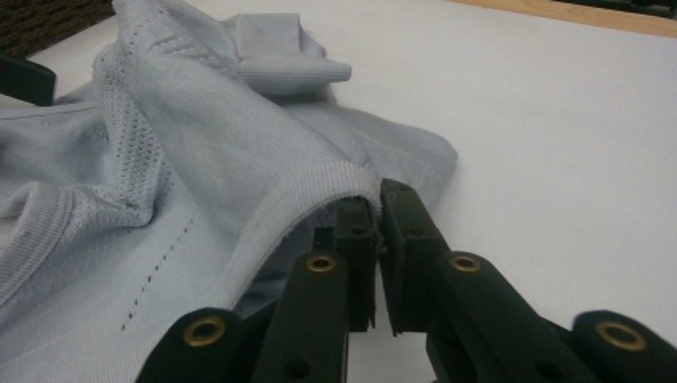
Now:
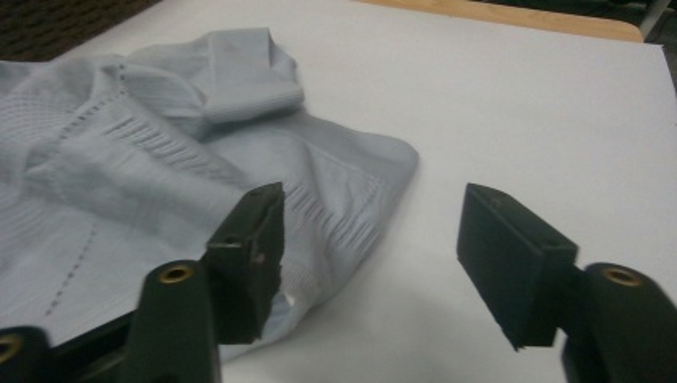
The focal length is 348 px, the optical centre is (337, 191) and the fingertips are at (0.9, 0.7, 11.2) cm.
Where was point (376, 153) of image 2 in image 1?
[417, 144]
